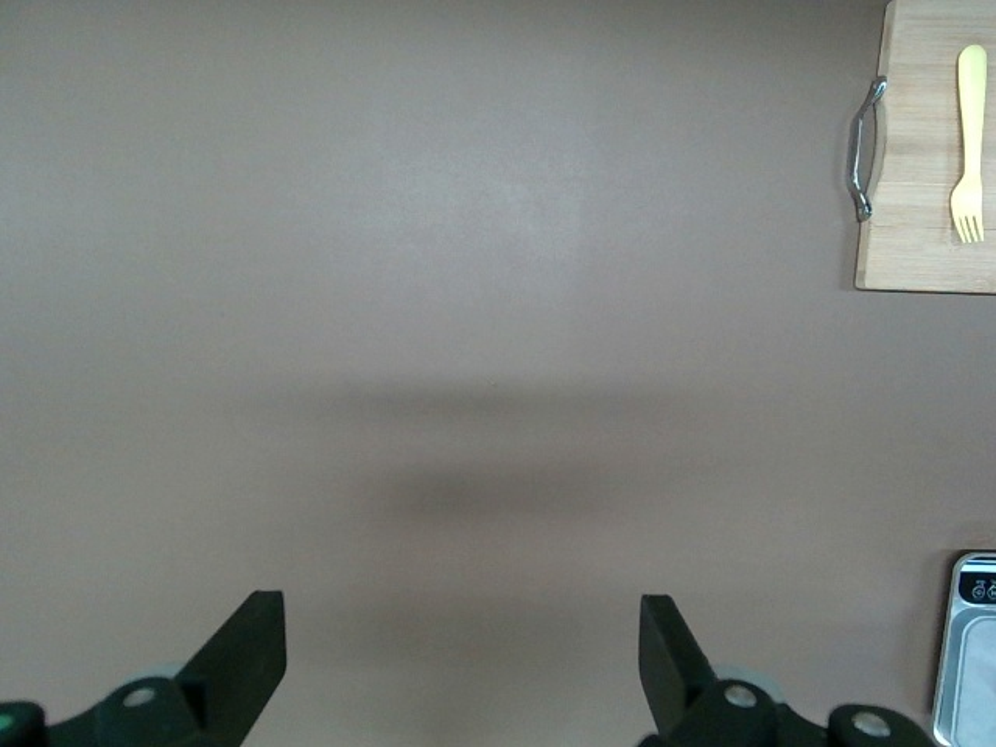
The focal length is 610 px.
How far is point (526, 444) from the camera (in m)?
0.561
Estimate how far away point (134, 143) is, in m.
0.512
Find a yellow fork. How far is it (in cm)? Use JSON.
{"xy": [968, 140], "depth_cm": 50.7}
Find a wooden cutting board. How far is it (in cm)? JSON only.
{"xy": [917, 265], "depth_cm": 52.8}
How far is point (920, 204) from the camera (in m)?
0.519
